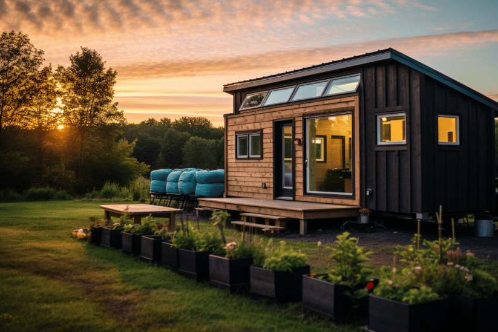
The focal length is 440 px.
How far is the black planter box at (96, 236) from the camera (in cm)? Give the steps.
Opposite edges: (96, 227), (96, 244)
Real size ≈ 28.3 cm
Apparent size = 244 − 227 = 17 px
Distance = focal length × real size / apparent size = 440 × 28.3 / 17 = 732.5 cm
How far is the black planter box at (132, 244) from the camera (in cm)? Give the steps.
Opposite edges: (131, 233), (131, 254)
Real size ≈ 29.0 cm
Apparent size = 254 − 233 = 21 px
Distance = focal length × real size / apparent size = 440 × 29.0 / 21 = 607.6 cm
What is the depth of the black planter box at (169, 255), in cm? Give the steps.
Opposite edges: (168, 240), (168, 268)
Real size ≈ 33.9 cm
Apparent size = 268 − 240 = 28 px
Distance = focal length × real size / apparent size = 440 × 33.9 / 28 = 532.7 cm
